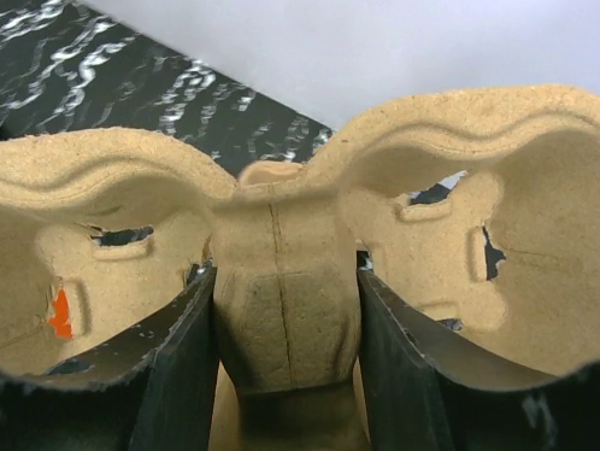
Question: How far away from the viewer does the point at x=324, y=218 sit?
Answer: Around 0.117 m.

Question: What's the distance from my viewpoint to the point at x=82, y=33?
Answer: Around 0.676 m.

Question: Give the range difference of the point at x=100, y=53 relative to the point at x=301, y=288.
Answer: Around 0.554 m.

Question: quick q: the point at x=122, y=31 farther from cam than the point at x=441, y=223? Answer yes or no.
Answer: Yes.

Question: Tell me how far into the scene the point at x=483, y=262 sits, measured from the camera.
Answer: Around 0.164 m.

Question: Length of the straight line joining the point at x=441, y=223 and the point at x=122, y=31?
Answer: Around 0.680 m.

